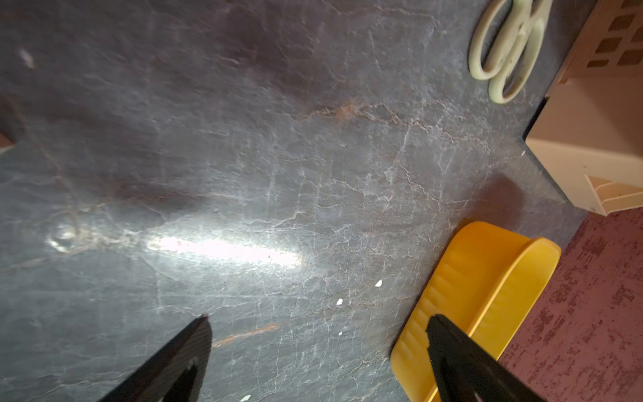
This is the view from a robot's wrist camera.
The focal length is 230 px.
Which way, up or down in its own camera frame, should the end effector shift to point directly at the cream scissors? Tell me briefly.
Nudge it up.
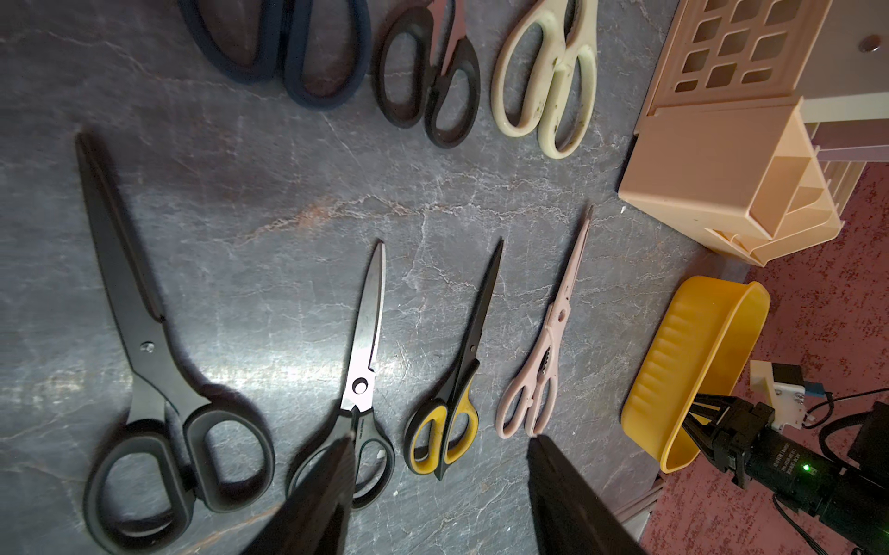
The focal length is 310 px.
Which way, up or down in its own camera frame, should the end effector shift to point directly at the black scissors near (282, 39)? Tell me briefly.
Nudge it up.
